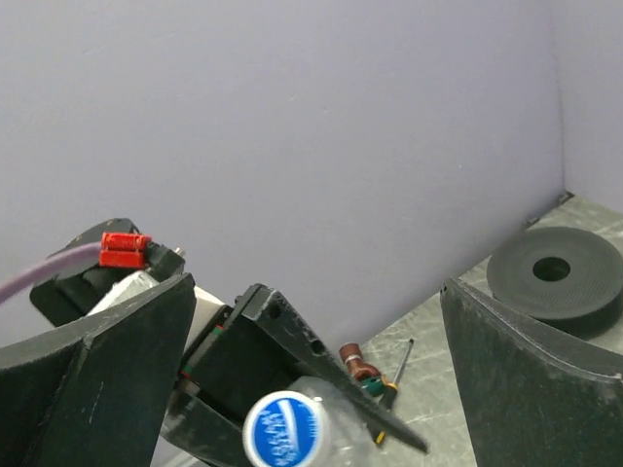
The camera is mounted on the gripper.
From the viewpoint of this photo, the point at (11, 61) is 47.8 cm away.
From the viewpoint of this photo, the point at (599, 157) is 74.8 cm away.
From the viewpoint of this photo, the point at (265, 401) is 16.1 cm away.
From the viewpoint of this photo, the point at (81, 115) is 51.9 cm away.
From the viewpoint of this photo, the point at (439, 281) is 83.6 cm away.
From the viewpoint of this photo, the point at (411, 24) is 60.6 cm away.
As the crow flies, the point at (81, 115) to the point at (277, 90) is 24.6 cm.
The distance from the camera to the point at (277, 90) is 58.2 cm.
